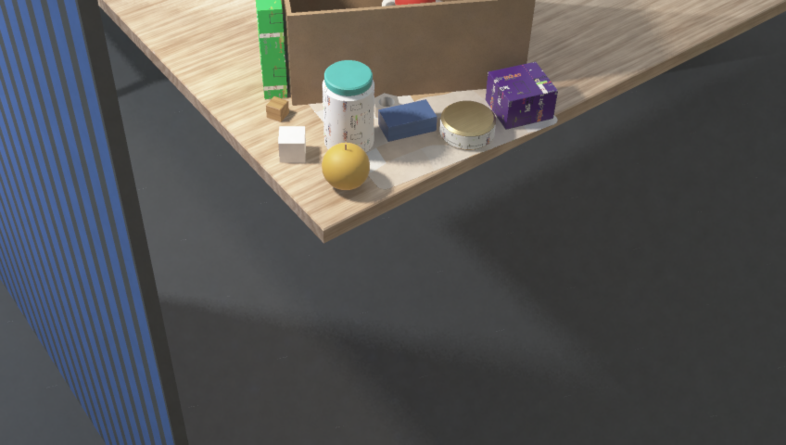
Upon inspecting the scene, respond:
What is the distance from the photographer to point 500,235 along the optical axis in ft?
8.76

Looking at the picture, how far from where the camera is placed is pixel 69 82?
46.72 inches

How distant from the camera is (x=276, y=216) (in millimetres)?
2697

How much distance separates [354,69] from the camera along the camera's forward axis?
154.5 cm

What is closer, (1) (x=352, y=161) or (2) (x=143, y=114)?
(1) (x=352, y=161)

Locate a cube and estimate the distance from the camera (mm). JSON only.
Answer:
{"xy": [292, 144], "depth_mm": 1572}

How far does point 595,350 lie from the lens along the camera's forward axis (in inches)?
95.14

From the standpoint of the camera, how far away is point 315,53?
1.63 m

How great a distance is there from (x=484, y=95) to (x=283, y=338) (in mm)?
932

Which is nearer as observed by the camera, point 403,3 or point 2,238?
point 403,3

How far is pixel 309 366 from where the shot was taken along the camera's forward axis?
93.19 inches

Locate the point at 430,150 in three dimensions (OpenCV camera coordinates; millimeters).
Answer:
(57, -110, 1623)

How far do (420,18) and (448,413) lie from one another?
99.0 cm

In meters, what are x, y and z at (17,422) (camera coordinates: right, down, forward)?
(-0.795, 0.423, 2.247)

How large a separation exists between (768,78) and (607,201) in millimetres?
775

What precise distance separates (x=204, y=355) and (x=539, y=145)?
1.11 m

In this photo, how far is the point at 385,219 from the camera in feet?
8.86

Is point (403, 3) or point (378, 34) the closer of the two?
point (378, 34)
